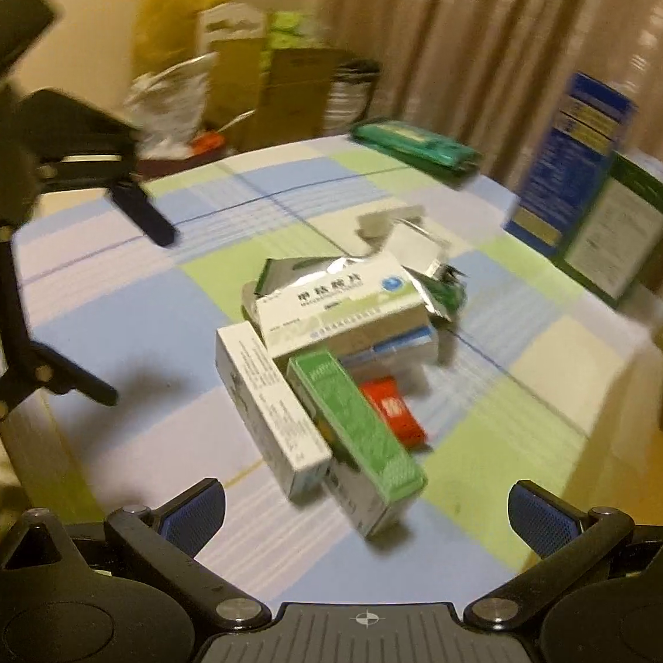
the white box at (356, 308) measured length: 4.6 in
the cardboard box at (291, 445) depth value: 10.0 in
the white box at (356, 308) to the cardboard box at (291, 445) straight line: 4.6 in
the white box at (356, 308) depth value: 12.5 in
the green packet at (433, 154) depth (from camera): 25.8 in
